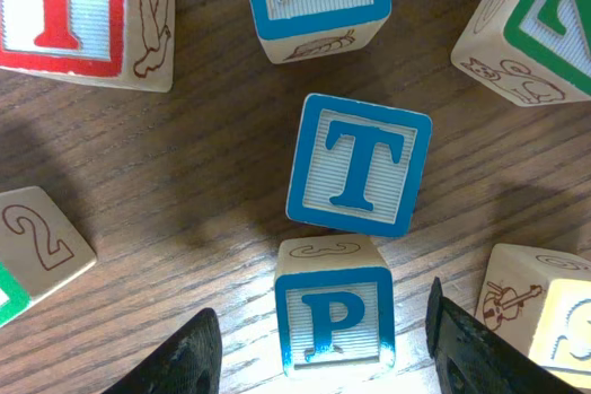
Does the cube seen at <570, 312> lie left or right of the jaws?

Right.

